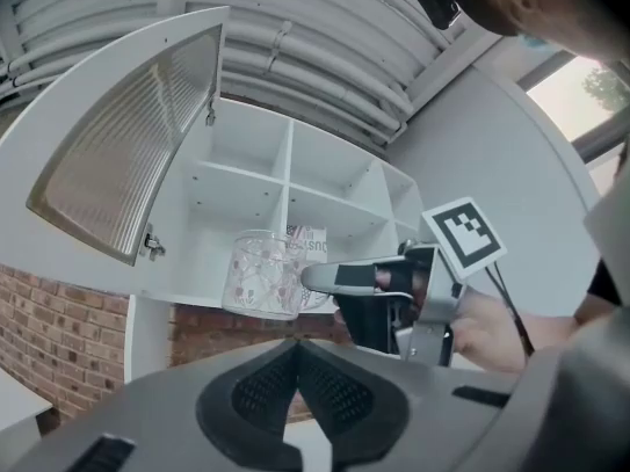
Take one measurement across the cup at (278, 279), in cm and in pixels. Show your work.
Actual size ≈ 8.5 cm
Edges: (270, 318), (288, 235)
Size in the image = √((288 - 270)² + (318 - 235)²) = 85 px
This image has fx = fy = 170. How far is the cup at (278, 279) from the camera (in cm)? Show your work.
Distance from the camera = focal length · actual size / size in the image = 170 · 8.5 / 85 = 17.0 cm
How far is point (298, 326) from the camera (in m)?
0.675
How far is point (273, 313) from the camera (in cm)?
16.5
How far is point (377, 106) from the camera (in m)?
1.183
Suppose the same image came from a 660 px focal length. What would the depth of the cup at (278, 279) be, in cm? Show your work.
Distance from the camera = focal length · actual size / size in the image = 660 · 8.5 / 85 = 66.0 cm
